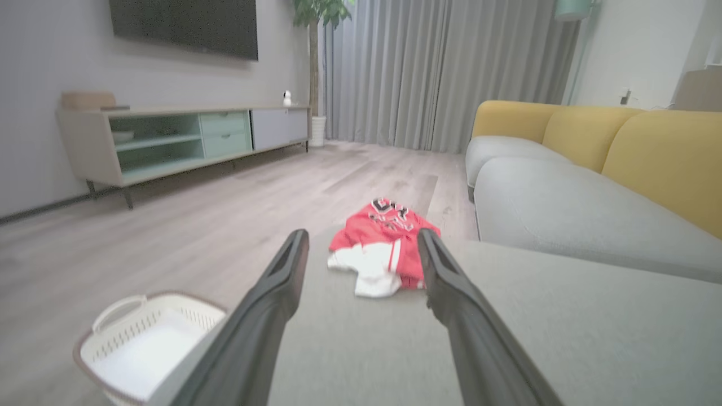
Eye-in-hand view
distance from camera to the surface at (396, 213)?
The depth is 0.538 meters.
How much distance lies between the surface at (637, 331) and the surface at (396, 213), point to point?
0.374 meters
I want to know how far the surface at (436, 383) is from the surface at (395, 304).
I get 0.107 meters.
Can you tell how far the surface at (383, 192) is from the camera?
Depth: 1.984 meters.
